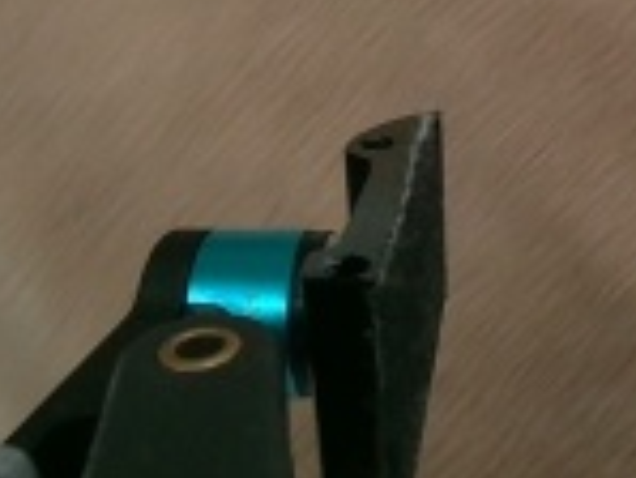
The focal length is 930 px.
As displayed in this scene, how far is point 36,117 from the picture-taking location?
21.7 centimetres

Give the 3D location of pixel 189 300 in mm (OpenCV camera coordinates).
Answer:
(-10, 5, 81)

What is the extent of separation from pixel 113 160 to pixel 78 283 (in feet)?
0.089

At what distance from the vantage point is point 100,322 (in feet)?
0.624

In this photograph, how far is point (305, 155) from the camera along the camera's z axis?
190mm

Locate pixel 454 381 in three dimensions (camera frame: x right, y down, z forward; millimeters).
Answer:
(24, 25, 163)

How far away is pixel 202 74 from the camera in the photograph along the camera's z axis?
0.206 m

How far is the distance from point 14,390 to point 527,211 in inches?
3.98

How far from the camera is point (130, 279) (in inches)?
7.59

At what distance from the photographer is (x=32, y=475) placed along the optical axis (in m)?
0.070

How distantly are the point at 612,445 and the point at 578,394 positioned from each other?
0.010m

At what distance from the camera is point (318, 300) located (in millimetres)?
75

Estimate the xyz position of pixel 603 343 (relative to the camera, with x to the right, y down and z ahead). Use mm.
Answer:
(49, 18, 154)

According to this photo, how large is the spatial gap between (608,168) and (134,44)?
0.365ft

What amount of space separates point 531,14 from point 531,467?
3.55 inches

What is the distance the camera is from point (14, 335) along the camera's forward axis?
0.644 feet

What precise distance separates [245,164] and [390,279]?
0.120 meters

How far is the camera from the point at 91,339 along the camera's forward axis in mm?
189
